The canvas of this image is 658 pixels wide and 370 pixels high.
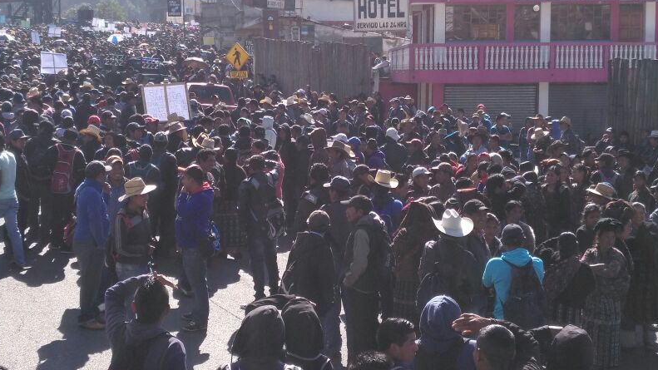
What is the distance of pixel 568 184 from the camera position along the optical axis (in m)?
11.9

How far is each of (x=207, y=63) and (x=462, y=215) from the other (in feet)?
93.8

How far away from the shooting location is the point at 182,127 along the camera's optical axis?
14.2m

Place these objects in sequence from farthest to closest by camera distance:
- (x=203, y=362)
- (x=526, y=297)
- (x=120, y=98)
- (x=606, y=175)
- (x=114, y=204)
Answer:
(x=120, y=98)
(x=606, y=175)
(x=114, y=204)
(x=203, y=362)
(x=526, y=297)

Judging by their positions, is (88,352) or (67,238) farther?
(67,238)

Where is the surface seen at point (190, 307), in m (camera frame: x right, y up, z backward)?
(-1.51, -1.33, -10.83)

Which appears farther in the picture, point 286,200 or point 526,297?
point 286,200

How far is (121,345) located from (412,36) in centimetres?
2875

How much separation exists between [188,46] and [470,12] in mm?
30277

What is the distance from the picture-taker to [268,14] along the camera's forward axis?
144ft

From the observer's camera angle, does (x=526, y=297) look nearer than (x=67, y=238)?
Yes

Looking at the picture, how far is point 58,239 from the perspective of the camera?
13.0 metres

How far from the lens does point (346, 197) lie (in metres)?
9.40

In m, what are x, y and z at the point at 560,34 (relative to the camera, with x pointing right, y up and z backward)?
(6.88, 4.48, -30.00)

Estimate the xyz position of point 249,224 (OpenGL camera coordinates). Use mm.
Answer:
(-845, -422, -10577)

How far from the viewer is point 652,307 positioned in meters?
9.47

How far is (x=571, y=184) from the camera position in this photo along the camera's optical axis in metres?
12.1

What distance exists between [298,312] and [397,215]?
4619mm

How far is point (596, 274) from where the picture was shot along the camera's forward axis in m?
8.38

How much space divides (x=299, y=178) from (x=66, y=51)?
2869cm

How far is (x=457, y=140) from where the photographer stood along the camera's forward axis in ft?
54.9

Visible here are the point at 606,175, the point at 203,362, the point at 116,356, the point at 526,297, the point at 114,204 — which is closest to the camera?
the point at 116,356

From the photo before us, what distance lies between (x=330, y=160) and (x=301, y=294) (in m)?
4.50
